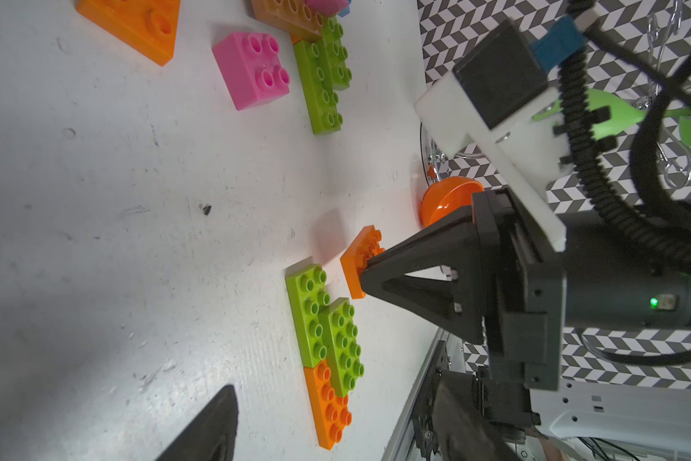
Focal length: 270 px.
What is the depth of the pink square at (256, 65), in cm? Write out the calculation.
Actual size ≈ 3.5 cm
Edges: (224, 78), (278, 57)
Apparent size = √((278 − 224)² + (78 − 57)²) = 58 px
Distance from the camera = focal length × actual size ÷ apparent size = 270 × 3.5 ÷ 58 = 16.3 cm
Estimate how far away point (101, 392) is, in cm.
10.2
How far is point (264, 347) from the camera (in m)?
0.171
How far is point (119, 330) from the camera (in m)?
0.109
